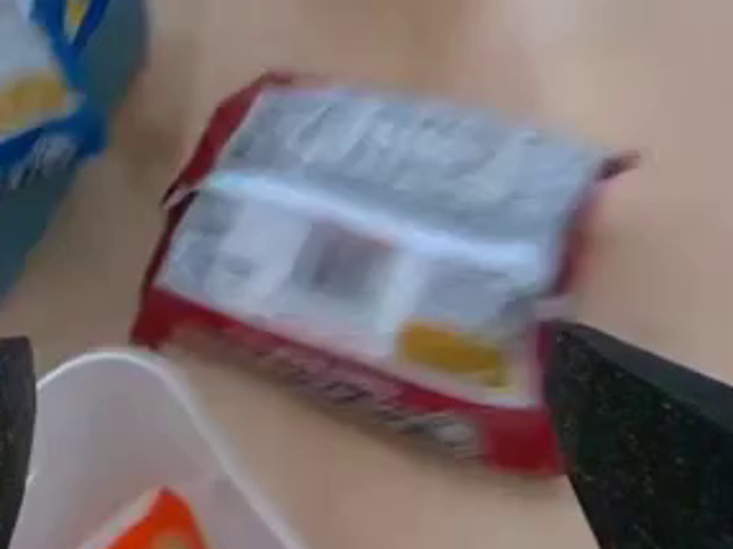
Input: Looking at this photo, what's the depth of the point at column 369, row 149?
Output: approx. 28.7 cm
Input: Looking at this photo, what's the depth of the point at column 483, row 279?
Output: approx. 25.4 cm
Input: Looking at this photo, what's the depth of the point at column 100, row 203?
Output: approx. 32.8 cm
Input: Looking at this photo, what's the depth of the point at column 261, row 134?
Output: approx. 30.1 cm
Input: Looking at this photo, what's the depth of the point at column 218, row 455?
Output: approx. 21.5 cm
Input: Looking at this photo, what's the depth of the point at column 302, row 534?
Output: approx. 26.0 cm
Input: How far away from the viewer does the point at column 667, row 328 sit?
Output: approx. 29.0 cm
